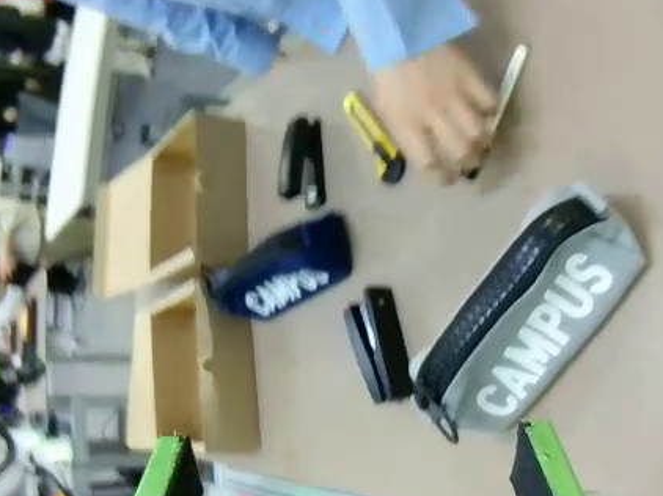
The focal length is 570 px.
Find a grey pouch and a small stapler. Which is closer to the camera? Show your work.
Grey pouch: at (574, 261), depth ≈ 37.9 cm
Small stapler: at (371, 320), depth ≈ 56.9 cm
Compare the depths: 37.9 < 56.9
Closer to the camera: grey pouch
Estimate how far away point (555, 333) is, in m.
0.407
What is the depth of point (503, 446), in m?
0.468
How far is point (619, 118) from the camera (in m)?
0.392
